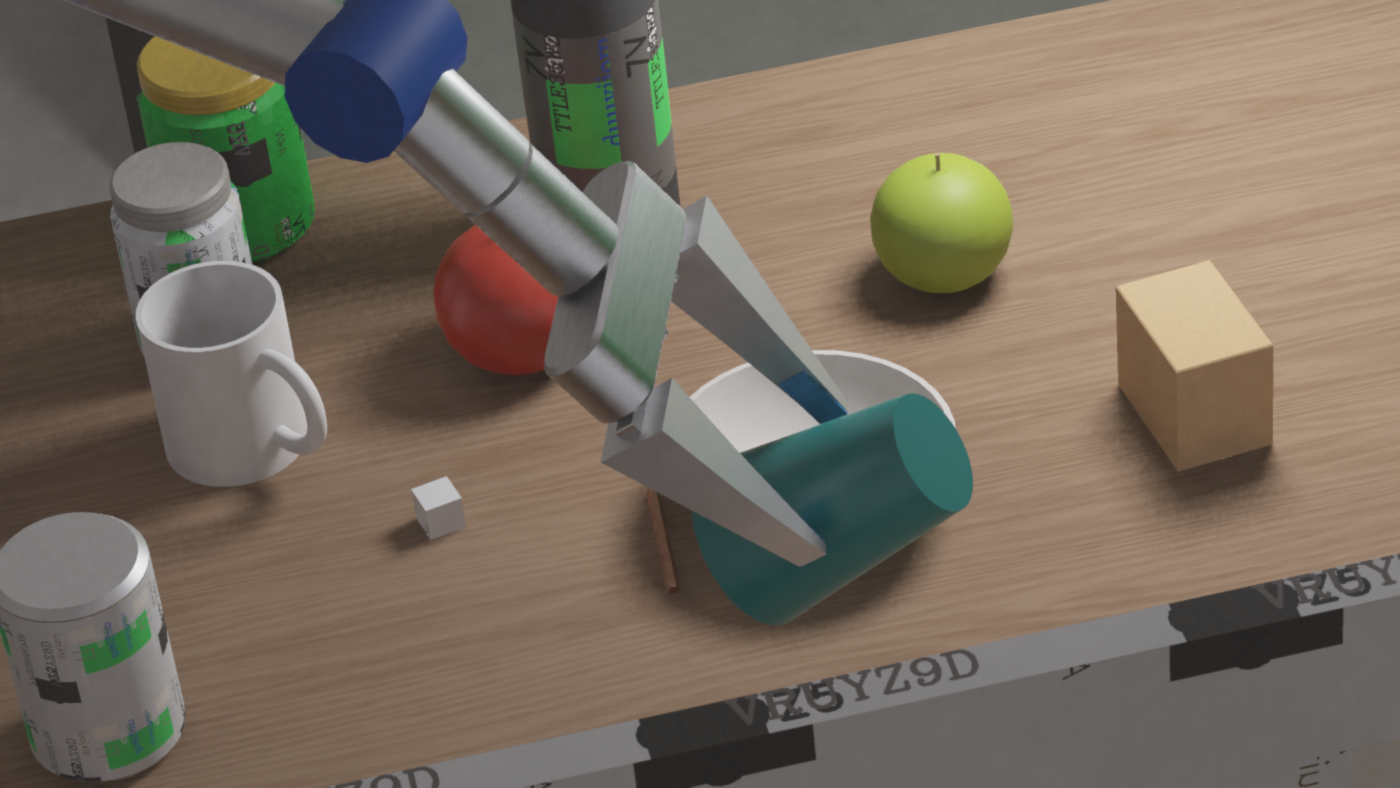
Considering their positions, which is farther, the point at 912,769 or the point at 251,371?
the point at 251,371

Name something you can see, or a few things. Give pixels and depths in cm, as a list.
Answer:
- mug (226, 375): 198.3 cm
- box (1195, 365): 193.5 cm

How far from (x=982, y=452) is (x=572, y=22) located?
30.3cm

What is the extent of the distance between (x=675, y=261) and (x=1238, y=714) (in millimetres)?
424

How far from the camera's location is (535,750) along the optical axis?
1335 mm

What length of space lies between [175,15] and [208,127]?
46.4 centimetres

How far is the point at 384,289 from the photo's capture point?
2144 millimetres

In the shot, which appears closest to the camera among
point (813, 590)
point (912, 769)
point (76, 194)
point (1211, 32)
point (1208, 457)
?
point (912, 769)

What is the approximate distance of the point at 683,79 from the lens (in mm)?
3784

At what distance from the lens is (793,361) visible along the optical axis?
1.775 meters

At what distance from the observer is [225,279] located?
6.668 feet

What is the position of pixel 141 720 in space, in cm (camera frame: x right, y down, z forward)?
(-25.8, 15.1, 185.0)

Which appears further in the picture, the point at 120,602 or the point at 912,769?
the point at 120,602

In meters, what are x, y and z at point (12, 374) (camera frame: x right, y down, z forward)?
(-0.363, -0.010, 2.114)

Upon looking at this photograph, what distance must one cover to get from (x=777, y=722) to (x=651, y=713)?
541 millimetres

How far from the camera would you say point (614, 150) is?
209.1 centimetres

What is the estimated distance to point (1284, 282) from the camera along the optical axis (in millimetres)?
2083

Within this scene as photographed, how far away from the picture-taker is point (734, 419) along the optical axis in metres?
2.004
